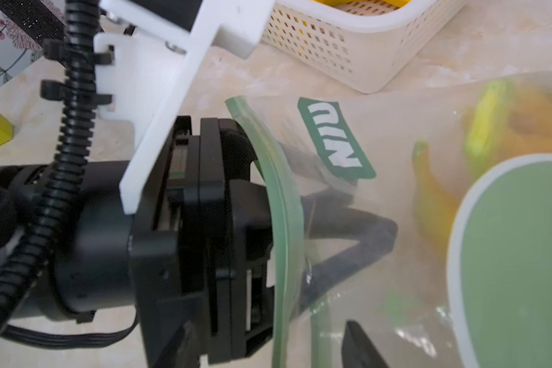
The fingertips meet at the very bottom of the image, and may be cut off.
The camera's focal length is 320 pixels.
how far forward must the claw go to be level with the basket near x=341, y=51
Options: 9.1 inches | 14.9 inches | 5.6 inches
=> 9.1 inches
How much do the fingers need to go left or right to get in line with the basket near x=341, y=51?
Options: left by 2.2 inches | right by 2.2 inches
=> right by 2.2 inches
